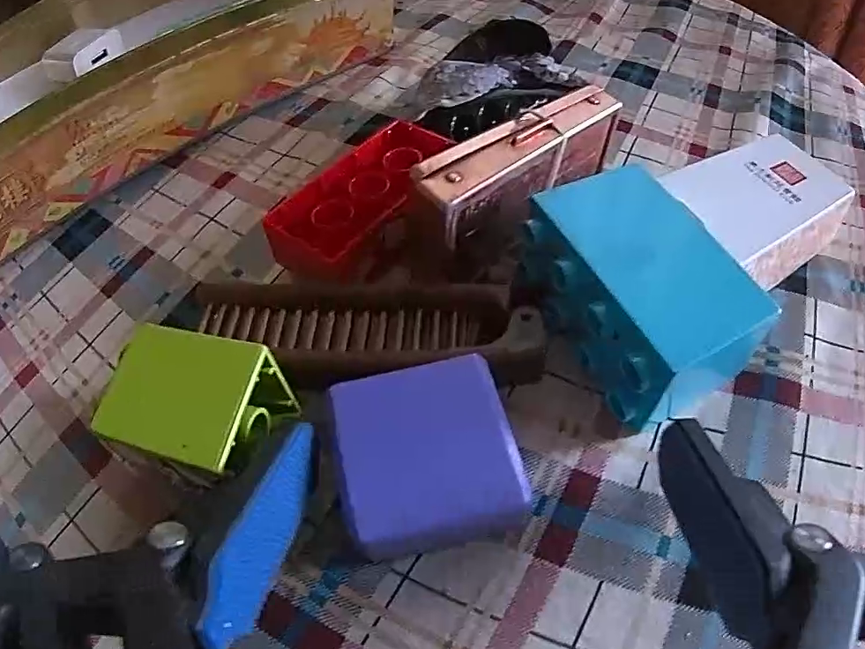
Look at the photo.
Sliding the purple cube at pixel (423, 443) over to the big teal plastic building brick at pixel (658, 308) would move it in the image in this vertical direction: up.
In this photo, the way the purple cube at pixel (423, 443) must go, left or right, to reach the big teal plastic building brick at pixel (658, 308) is right.
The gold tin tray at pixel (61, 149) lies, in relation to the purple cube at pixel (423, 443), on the left side of it in the image.
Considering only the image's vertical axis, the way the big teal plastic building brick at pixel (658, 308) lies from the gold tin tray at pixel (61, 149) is down.
